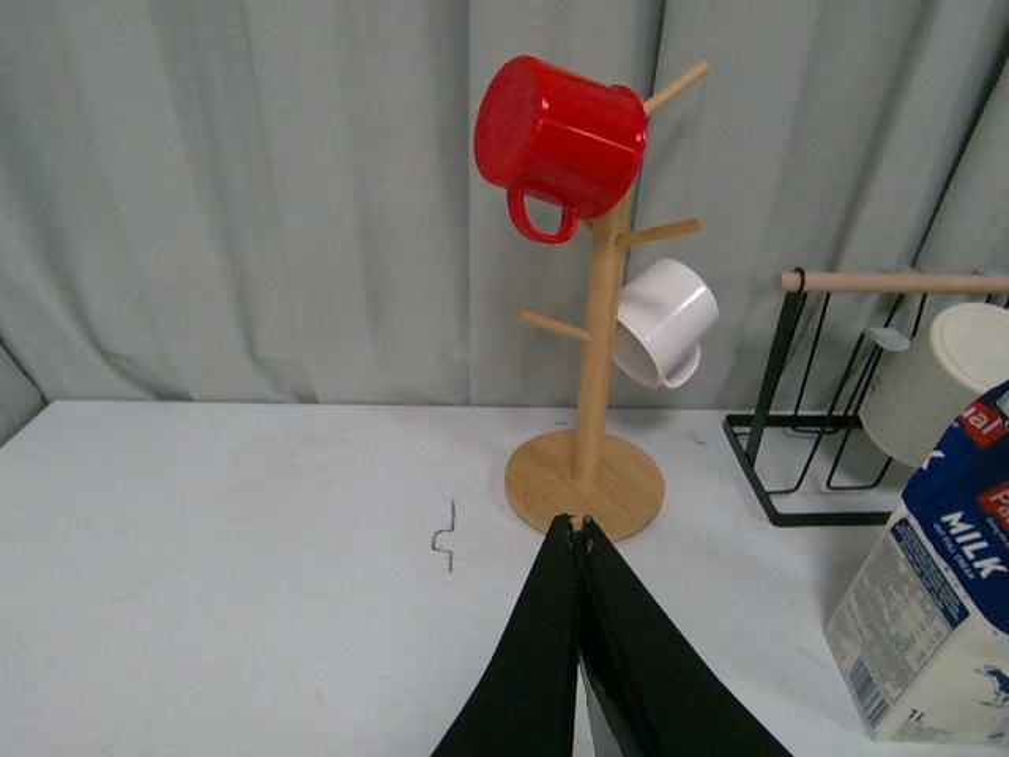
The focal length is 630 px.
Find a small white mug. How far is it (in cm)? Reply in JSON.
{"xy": [667, 311], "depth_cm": 42.7}
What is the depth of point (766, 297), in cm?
51.6
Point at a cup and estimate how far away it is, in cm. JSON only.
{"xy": [558, 137], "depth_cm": 31.1}
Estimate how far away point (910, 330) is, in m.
0.513
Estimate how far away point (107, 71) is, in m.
0.406
